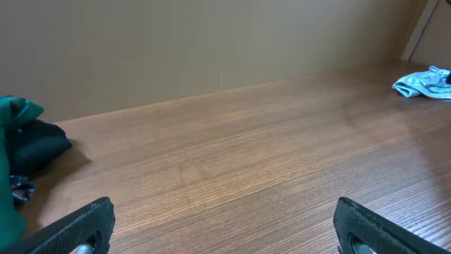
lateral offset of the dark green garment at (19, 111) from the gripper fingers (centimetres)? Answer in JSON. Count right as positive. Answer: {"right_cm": -31.6}
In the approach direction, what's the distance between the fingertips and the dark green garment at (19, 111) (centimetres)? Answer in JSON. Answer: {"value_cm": 24.9}
